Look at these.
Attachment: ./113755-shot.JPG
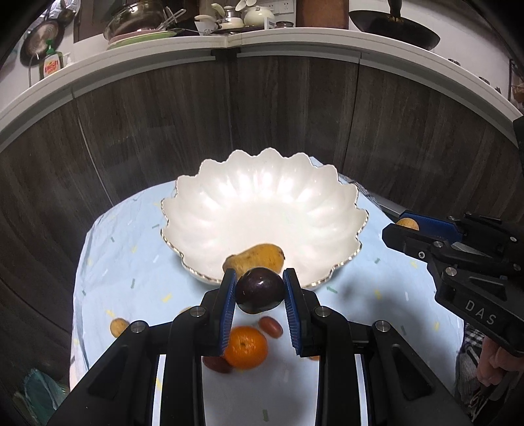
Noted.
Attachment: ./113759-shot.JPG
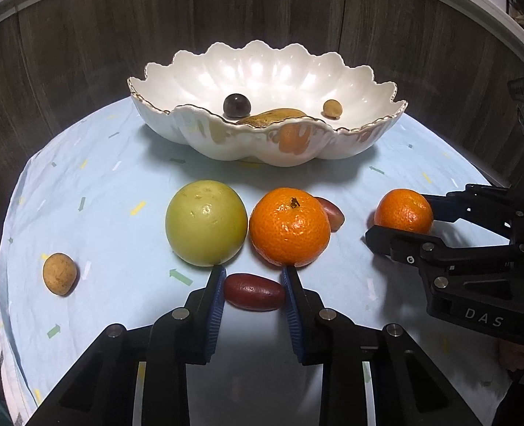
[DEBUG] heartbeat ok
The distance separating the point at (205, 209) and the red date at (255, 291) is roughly 5 centimetres.
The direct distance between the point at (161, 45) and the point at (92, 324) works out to 56 centimetres.
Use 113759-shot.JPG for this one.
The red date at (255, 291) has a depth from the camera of 11 centimetres.
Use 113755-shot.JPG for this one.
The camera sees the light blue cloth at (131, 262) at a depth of 26 centimetres.
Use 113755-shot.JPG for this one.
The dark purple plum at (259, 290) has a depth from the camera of 10 centimetres.
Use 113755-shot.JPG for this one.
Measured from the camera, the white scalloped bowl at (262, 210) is 34 centimetres away.
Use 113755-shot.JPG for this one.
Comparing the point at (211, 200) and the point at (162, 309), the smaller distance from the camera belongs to the point at (162, 309).
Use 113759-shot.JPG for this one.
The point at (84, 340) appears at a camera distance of 9 centimetres.
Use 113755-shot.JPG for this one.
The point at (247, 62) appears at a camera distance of 43 centimetres.
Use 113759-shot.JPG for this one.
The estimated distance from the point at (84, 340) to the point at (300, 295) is 13 centimetres.
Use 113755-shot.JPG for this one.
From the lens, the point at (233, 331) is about 17 centimetres away.
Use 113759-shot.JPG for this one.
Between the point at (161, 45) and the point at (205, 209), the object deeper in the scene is the point at (161, 45).
